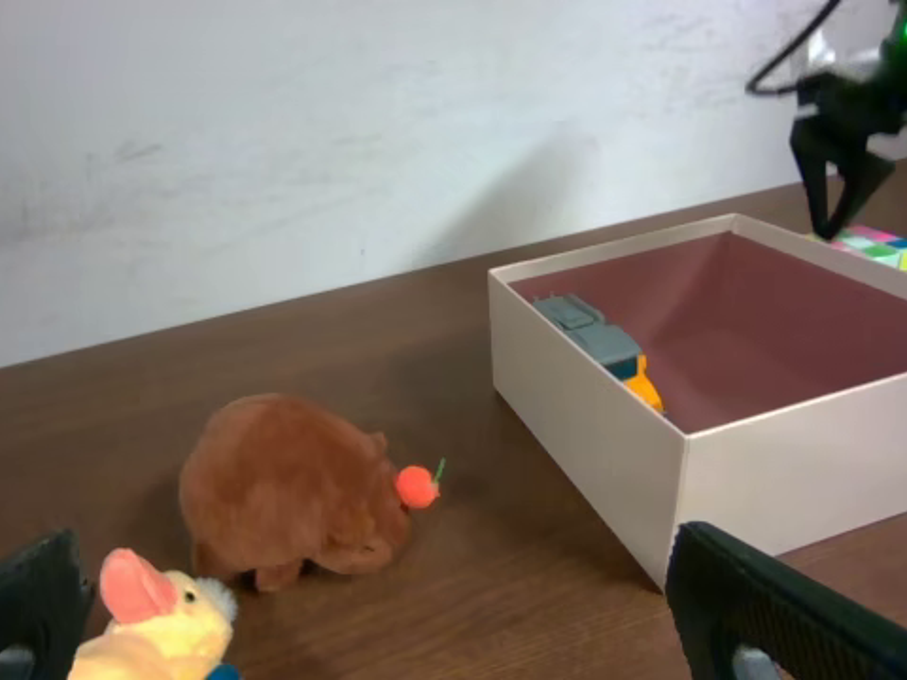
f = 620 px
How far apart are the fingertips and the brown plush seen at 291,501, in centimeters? 19.7
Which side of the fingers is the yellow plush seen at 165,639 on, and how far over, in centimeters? left 8.6
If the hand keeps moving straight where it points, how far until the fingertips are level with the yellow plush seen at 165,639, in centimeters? 9.3
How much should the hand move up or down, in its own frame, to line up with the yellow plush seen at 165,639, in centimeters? down 13.9
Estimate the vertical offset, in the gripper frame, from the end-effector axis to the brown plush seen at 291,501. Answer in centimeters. down 11.9
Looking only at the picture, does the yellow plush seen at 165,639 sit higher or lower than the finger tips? lower
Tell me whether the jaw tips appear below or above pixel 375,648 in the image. above
